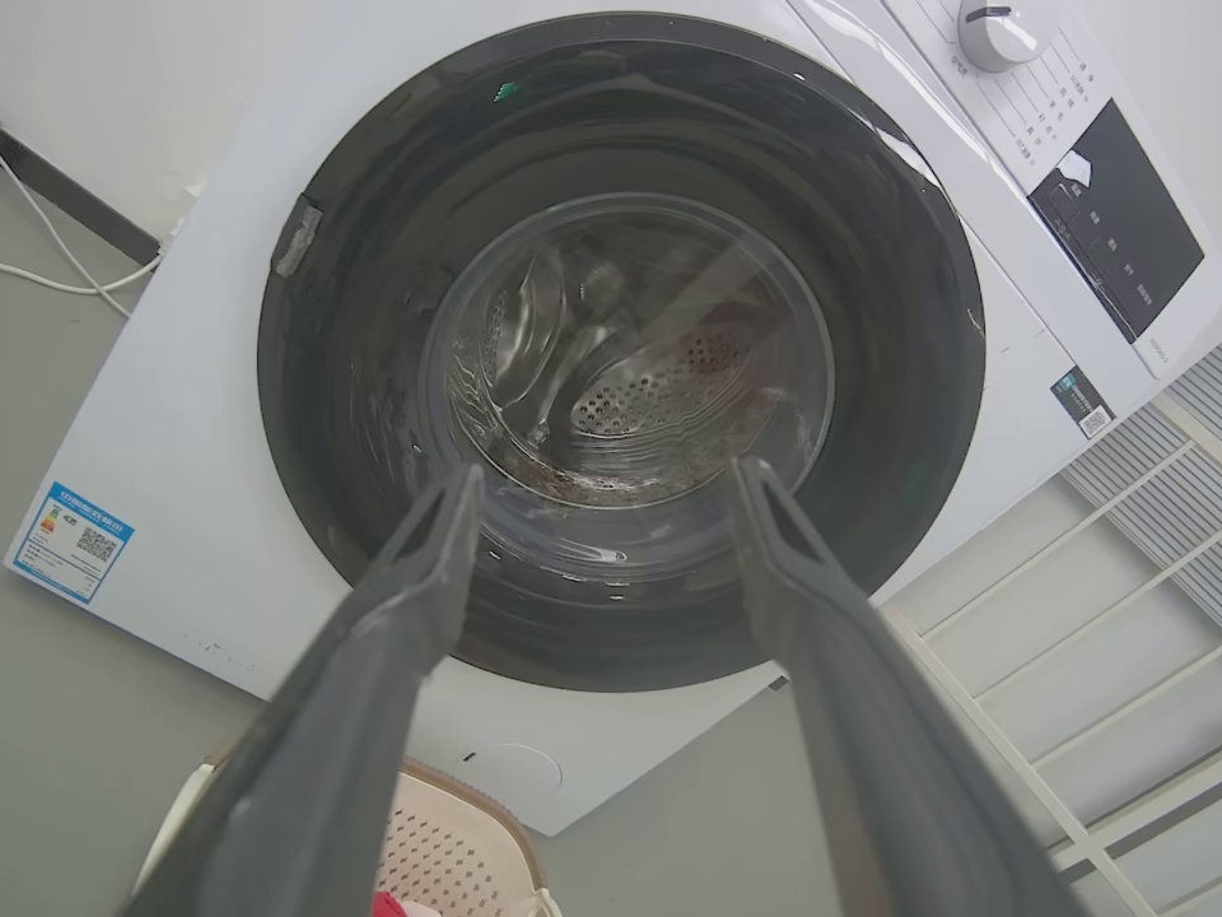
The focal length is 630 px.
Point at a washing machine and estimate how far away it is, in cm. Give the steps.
Pixel: (605, 243)
Endpoints: (240, 127), (981, 528)
Span in pixels = √((981 − 240)² + (528 − 127)²) = 843 px
Real span ≈ 61.5 cm
Distance = focal length × real span ÷ span in pixels = 630 × 61.5 ÷ 843 = 46.0 cm
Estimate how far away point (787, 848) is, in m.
1.03
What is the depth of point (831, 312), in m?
0.43
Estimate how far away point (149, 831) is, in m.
0.48
